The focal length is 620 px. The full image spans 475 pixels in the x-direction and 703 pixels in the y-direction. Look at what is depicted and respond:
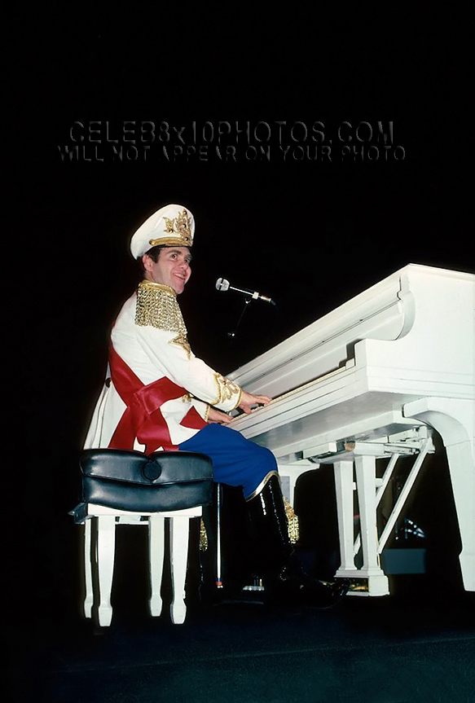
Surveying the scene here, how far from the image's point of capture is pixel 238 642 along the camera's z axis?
1555 millimetres

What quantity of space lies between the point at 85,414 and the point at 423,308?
185 centimetres

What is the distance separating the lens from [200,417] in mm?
2203

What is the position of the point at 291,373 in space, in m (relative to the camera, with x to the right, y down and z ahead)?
(0.22, 0.09, 2.59)

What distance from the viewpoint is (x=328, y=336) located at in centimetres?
233

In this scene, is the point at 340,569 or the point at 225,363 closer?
the point at 340,569

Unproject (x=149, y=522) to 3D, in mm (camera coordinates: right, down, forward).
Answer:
(-295, 573, 2090)

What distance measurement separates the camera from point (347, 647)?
1417mm

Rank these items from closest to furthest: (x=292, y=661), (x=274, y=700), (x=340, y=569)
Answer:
(x=274, y=700)
(x=292, y=661)
(x=340, y=569)

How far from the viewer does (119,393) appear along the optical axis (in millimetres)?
2113

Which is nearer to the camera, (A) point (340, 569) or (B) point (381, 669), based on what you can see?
(B) point (381, 669)

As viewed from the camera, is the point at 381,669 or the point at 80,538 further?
the point at 80,538

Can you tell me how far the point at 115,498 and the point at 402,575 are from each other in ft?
7.16

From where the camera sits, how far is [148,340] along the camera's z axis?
6.83 feet

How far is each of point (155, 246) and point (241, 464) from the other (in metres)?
0.85

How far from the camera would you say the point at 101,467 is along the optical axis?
1859 mm

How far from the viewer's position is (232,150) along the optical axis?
3990 mm

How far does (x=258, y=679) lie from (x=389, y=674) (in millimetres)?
251

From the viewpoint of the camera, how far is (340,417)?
2.05 meters

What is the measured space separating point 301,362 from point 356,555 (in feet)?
3.09

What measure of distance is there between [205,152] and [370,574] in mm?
2725

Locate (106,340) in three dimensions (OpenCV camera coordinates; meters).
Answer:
(-0.67, -0.06, 3.21)

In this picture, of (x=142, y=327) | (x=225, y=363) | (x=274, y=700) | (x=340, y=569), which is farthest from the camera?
(x=225, y=363)
